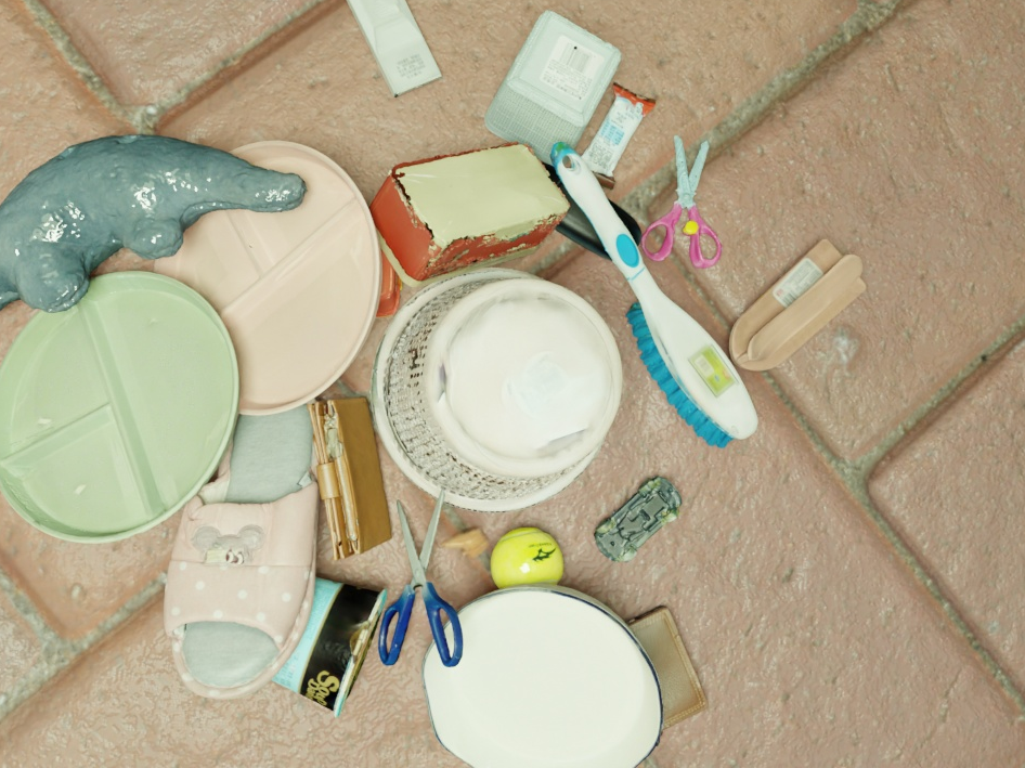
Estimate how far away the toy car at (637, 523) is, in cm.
91.6
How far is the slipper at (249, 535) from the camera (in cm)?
80.4
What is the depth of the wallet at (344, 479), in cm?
84.7
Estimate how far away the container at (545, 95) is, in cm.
88.8
